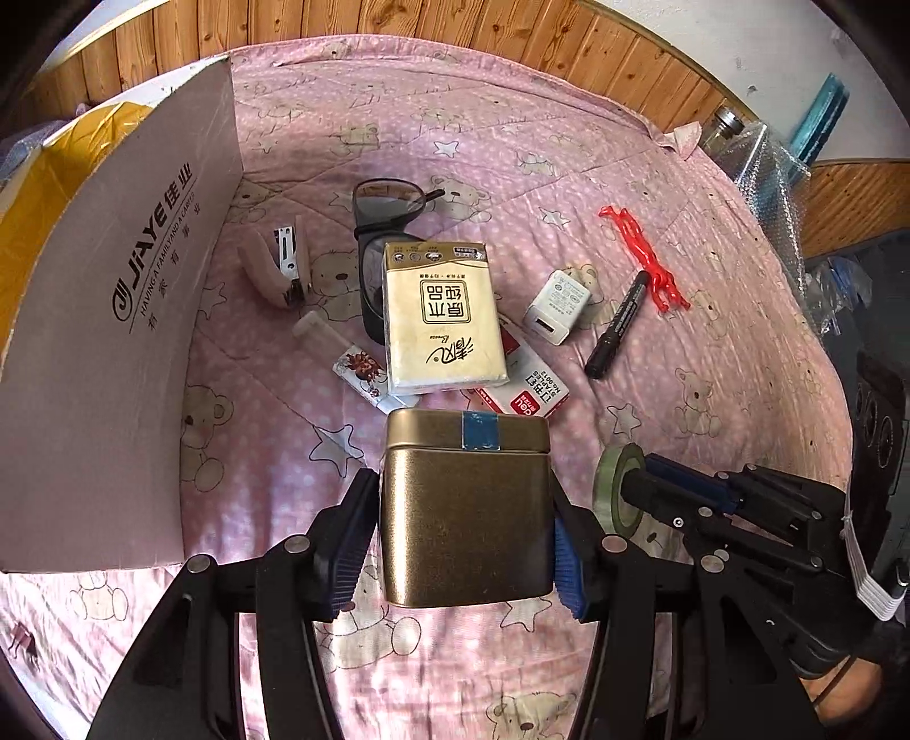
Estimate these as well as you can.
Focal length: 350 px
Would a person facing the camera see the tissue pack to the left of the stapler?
Yes
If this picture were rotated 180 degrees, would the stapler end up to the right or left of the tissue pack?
Right
